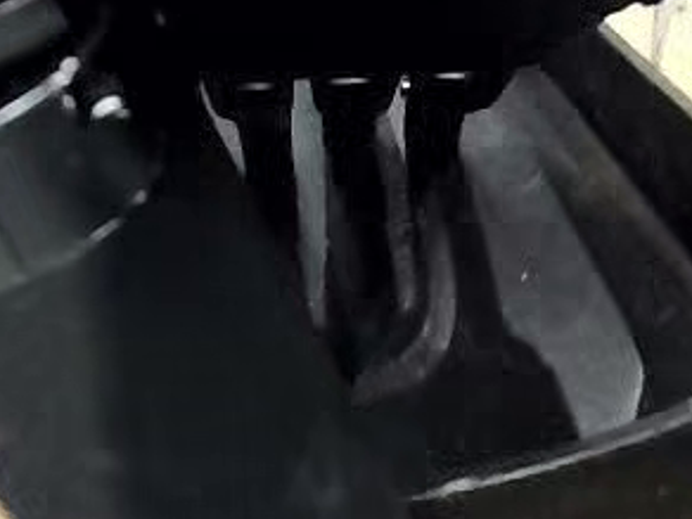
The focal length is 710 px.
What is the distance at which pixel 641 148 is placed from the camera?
0.131 meters

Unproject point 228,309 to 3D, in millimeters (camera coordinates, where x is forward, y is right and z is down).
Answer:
(64, -11, 4)

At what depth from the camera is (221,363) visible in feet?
0.207

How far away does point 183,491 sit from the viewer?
0.204 feet

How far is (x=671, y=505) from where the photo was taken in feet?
0.273

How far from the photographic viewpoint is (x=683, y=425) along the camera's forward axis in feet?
0.250

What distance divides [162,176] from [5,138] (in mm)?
13

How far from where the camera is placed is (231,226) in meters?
0.065

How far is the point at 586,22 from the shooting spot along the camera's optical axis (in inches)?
2.95

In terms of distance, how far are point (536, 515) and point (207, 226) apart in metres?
0.046

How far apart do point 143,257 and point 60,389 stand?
0.013m

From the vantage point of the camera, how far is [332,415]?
0.070m

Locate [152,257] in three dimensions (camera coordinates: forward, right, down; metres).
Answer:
(0.059, -0.016, 0.000)

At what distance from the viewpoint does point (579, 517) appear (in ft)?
0.261

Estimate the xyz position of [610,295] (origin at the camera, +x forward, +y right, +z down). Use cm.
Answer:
(12.0, 4.2, 0.6)
